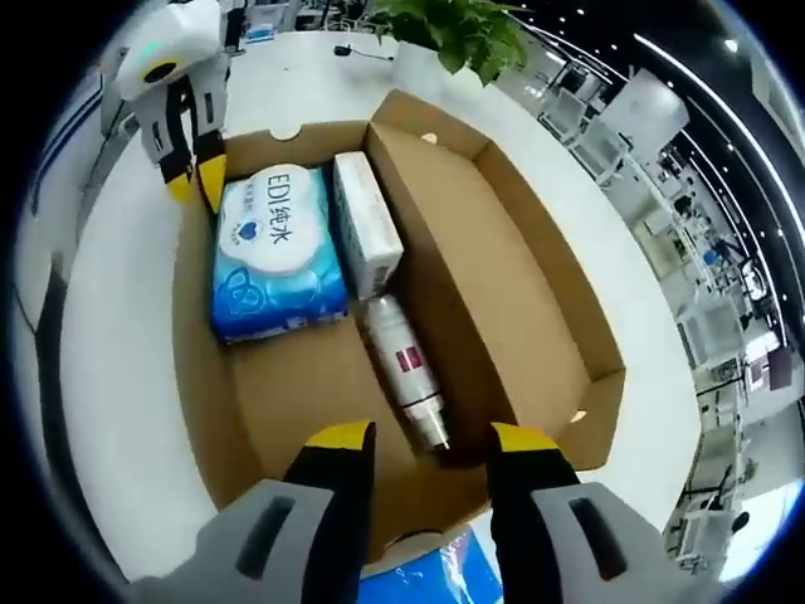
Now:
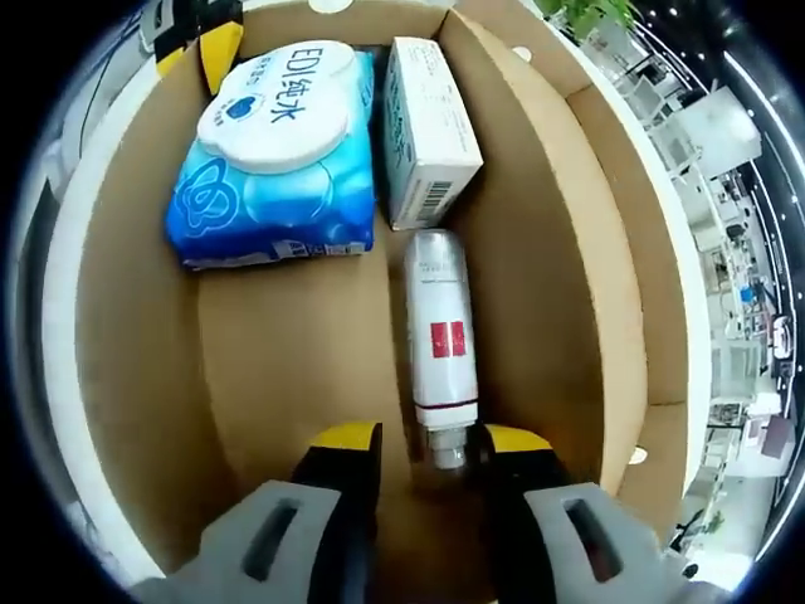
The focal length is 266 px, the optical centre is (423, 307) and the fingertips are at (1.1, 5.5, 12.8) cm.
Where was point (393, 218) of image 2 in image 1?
[358, 292]
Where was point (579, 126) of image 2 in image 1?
[484, 182]
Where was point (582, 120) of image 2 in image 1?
[488, 174]
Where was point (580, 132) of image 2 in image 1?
[485, 188]
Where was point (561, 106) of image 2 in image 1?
[466, 171]
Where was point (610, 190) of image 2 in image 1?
[517, 230]
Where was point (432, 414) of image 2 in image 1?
[414, 409]
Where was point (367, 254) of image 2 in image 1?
[345, 319]
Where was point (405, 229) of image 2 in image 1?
[367, 298]
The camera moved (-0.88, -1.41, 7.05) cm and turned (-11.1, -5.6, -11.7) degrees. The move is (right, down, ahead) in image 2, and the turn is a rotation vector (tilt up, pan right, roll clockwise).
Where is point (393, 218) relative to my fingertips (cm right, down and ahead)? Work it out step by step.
Match in image 1: (358, 292)
Lens distortion: too large to triangulate
Depth ≈ 13.3 cm
Right of the camera ≈ -1.6 cm
Down from the camera ≈ -4.7 cm
Offset = (right, down, depth) − fingertips = (-1.6, -4.7, 13.3) − (1.1, 5.5, 12.8) = (-2.7, -10.2, 0.5) cm
Between the fingers? no
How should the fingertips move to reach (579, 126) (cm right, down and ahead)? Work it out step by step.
Match in image 1: (484, 182)
Lens distortion: too large to triangulate
Depth ≈ 16.3 cm
Right of the camera ≈ 13.7 cm
Down from the camera ≈ -15.9 cm
Offset = (right, down, depth) − fingertips = (13.7, -15.9, 16.3) − (1.1, 5.5, 12.8) = (12.6, -21.4, 3.5) cm
Between the fingers? no
